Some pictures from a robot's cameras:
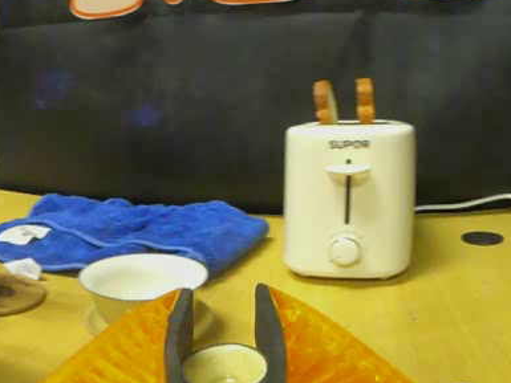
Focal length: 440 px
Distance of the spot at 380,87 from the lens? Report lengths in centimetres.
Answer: 55.8 cm
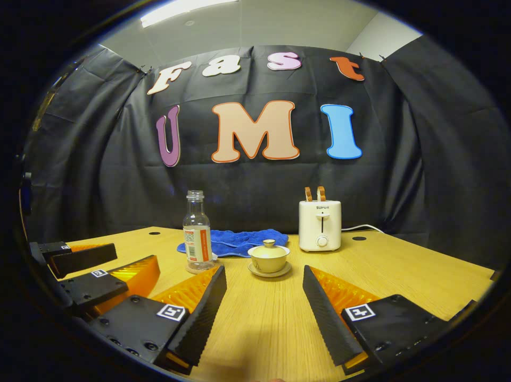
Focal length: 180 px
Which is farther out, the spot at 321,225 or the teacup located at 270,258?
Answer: the spot at 321,225
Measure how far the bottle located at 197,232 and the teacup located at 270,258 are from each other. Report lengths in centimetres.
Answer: 16.3 cm
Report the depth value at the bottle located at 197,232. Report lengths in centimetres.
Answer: 33.9 cm
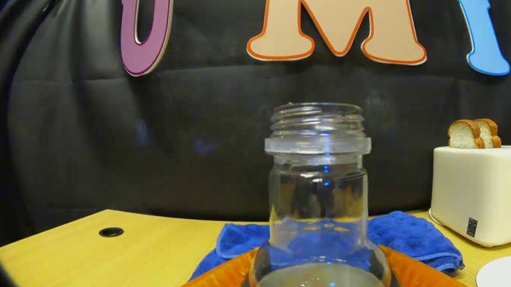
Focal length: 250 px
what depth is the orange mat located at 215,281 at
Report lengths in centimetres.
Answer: 9.9 cm
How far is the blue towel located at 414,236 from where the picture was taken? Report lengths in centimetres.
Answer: 22.1 cm
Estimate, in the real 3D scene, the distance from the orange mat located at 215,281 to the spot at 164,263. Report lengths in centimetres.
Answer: 25.7 cm
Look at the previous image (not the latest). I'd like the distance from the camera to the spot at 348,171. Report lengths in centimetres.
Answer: 63.3 cm
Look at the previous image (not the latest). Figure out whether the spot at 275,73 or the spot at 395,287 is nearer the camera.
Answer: the spot at 395,287
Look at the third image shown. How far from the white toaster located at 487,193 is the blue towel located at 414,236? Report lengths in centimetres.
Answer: 11.6 cm
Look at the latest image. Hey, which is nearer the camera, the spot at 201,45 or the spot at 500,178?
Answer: the spot at 500,178
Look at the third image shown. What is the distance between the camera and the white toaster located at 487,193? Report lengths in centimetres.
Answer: 18.9 cm
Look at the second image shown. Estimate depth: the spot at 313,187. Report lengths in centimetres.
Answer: 67.1 cm
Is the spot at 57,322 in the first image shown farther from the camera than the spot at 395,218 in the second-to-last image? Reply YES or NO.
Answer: NO
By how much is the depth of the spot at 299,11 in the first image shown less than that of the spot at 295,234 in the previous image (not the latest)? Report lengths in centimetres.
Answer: 17.0 cm
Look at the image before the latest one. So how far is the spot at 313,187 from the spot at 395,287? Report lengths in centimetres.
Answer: 53.8 cm
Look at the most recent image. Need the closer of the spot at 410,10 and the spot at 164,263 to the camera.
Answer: the spot at 164,263
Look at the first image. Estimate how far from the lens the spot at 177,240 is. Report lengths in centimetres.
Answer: 43.8 cm
